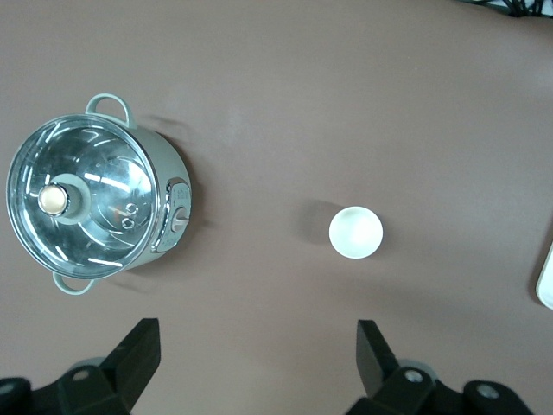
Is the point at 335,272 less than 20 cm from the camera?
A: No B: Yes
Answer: A
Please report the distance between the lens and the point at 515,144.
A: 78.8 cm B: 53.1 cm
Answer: B
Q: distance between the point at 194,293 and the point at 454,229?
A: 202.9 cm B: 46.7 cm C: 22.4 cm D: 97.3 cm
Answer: B
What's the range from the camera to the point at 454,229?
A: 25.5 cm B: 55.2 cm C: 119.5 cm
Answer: B
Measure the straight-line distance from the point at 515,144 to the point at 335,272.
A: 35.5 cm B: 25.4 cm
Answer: A
